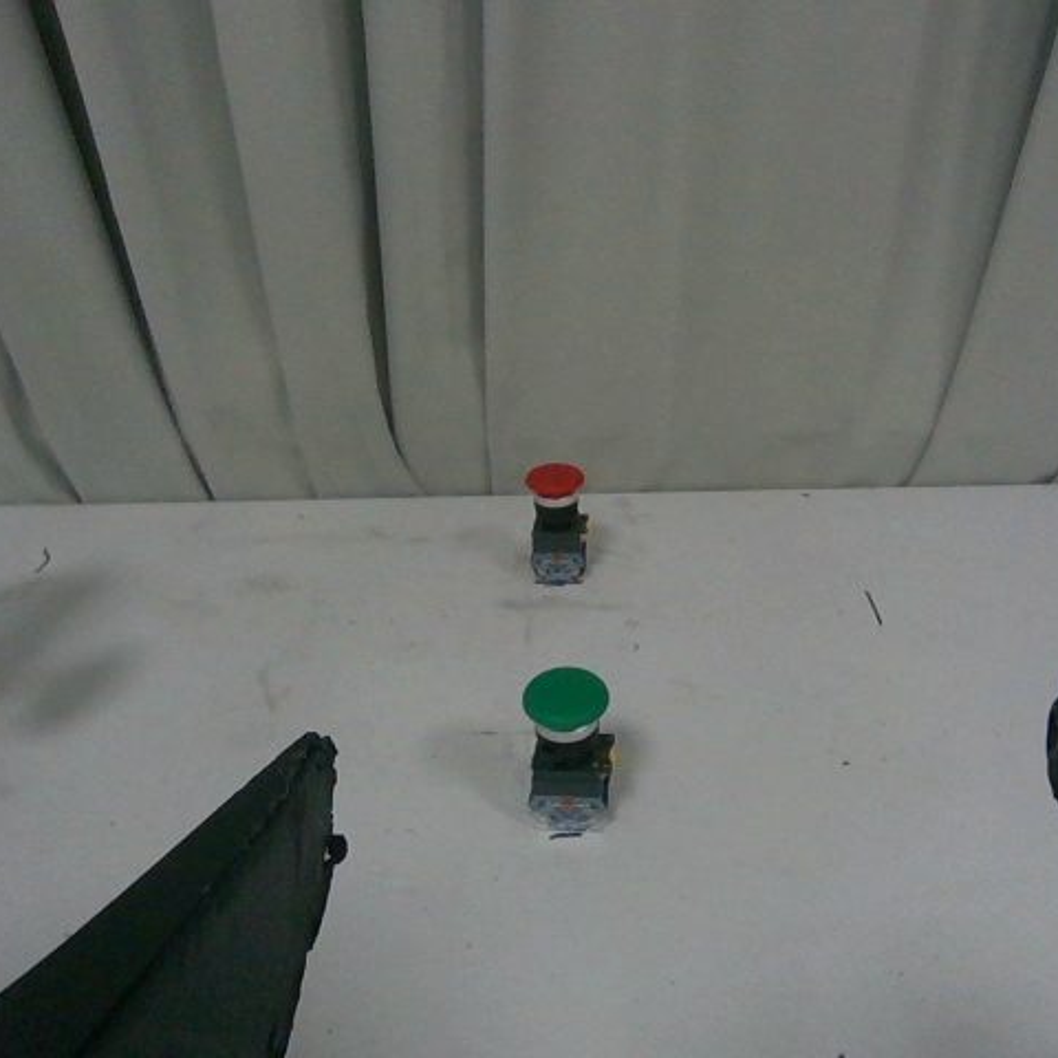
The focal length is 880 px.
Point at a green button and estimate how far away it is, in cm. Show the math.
Pixel: (565, 699)
Edge pixels: (523, 699), (607, 699)
Size in the image = 607 - 523 = 84 px
Actual size ≈ 3.6 cm
Depth = focal length · actual size / size in the image = 880 · 3.6 / 84 = 37.7 cm
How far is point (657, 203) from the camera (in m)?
0.557
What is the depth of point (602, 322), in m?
0.604
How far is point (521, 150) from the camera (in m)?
0.535
